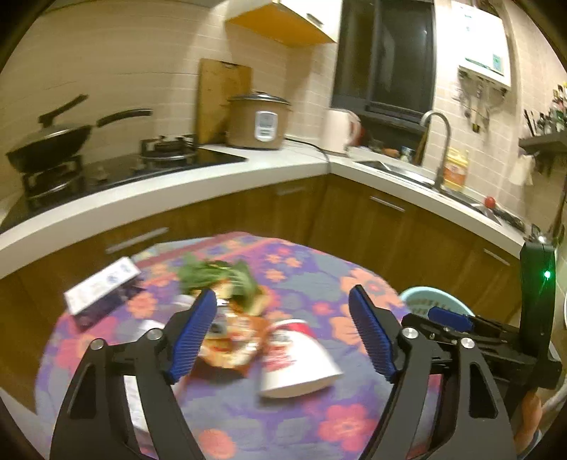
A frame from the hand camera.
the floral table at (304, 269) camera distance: 386 millimetres
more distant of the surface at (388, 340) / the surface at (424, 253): the surface at (424, 253)
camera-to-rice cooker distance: 768 millimetres
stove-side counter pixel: (198, 180)
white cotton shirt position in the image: not in the image
